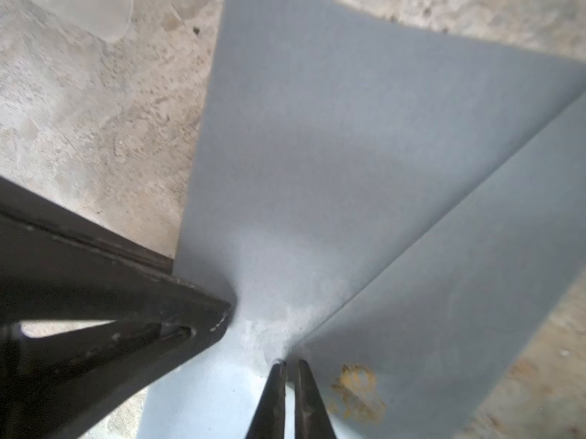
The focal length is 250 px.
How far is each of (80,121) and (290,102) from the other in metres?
0.109

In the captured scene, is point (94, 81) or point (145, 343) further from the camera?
point (94, 81)

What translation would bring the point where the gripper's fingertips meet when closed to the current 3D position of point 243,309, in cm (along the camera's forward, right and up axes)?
(0.6, -1.6, 2.3)

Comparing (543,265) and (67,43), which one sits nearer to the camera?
(543,265)

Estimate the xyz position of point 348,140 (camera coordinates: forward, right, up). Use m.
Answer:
(0.078, 0.017, 0.022)

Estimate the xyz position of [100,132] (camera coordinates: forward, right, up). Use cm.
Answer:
(11.6, -9.1, 3.8)

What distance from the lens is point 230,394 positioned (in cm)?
10.4

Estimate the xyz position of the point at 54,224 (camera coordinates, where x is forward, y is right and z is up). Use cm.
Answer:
(6.0, -6.0, -0.1)

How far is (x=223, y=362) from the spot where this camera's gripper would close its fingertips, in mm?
29

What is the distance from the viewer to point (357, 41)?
74 millimetres

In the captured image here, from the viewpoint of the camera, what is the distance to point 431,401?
7.6 centimetres

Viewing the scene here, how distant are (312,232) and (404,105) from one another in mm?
44

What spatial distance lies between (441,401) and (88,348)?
4.43 inches

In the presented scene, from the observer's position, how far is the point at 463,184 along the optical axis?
6.9cm

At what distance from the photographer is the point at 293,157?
8.5cm

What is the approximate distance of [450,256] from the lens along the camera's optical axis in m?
0.071

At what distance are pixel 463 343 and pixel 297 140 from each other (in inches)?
3.04

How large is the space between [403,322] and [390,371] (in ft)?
0.055

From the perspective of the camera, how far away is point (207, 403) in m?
0.109

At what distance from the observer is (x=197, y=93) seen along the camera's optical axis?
0.312 feet

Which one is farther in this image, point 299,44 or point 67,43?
point 67,43

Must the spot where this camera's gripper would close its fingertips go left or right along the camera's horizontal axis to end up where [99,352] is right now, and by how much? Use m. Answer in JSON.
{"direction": "left", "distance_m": 0.057}

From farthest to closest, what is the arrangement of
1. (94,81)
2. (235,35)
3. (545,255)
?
(94,81)
(235,35)
(545,255)

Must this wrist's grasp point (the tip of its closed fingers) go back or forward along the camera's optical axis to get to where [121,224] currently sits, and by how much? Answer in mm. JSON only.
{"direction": "forward", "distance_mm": 29}

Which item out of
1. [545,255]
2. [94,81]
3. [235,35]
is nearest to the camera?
[545,255]

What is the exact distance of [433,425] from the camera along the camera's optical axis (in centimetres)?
7.7

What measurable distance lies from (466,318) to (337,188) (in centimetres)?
5.2
